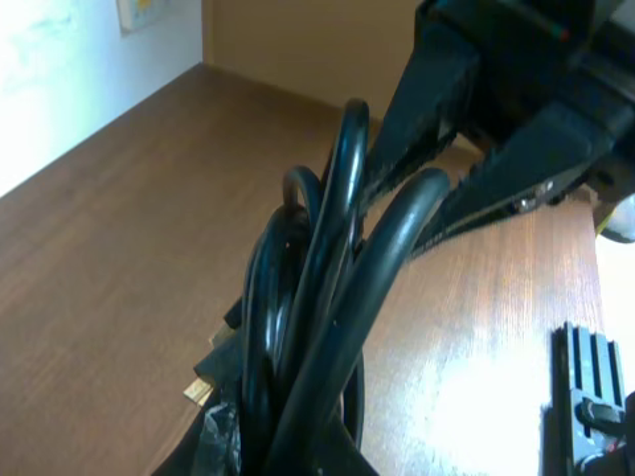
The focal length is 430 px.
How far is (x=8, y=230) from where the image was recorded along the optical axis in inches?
20.43

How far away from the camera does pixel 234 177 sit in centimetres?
66.8

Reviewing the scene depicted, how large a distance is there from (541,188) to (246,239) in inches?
18.37

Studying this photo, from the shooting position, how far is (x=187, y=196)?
62.1 centimetres

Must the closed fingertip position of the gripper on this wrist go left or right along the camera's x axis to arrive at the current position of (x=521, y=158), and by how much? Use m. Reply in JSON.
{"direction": "right", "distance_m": 0.073}

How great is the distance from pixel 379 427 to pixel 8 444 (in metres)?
0.350

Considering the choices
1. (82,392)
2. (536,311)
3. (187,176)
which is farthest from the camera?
(187,176)

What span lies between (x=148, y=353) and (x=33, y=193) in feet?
1.029

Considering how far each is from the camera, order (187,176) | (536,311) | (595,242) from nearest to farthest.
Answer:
(536,311)
(187,176)
(595,242)

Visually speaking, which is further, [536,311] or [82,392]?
[536,311]

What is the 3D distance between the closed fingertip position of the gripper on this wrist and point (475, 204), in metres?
0.091

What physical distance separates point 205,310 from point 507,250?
1.473 feet

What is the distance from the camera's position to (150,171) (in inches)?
25.43

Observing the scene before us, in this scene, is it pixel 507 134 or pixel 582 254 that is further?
pixel 582 254

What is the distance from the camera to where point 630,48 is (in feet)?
0.448

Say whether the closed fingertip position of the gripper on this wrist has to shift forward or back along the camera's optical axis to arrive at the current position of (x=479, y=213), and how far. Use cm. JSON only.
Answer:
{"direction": "forward", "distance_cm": 5.2}

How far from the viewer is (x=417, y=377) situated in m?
0.490

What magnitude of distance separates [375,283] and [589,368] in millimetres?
551

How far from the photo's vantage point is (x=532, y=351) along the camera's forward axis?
0.544 metres

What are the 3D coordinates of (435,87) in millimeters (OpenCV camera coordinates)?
(39, -51, 149)

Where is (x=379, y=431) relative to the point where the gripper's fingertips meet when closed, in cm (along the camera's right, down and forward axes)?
(7.1, 16.1, 34.4)

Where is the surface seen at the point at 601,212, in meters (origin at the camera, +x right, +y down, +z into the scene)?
(0.481, -0.044, 0.774)

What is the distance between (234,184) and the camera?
0.658 meters

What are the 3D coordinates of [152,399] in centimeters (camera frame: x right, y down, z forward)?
(-16.4, 16.2, 41.3)

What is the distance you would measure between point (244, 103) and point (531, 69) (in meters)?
0.747

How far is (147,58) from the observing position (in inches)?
29.38

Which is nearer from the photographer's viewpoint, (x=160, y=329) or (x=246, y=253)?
(x=160, y=329)
